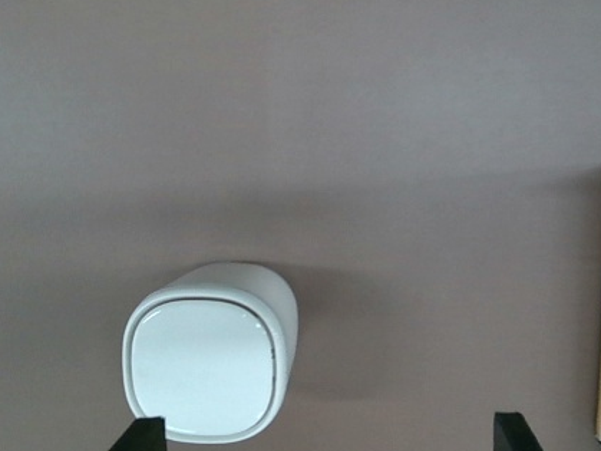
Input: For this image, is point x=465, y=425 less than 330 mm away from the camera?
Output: No
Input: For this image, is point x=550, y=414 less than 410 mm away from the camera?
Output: No
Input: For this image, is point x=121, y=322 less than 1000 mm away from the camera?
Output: Yes
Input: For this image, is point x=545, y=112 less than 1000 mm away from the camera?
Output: Yes
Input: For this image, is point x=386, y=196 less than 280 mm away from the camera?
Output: No
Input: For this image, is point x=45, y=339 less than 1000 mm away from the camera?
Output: Yes
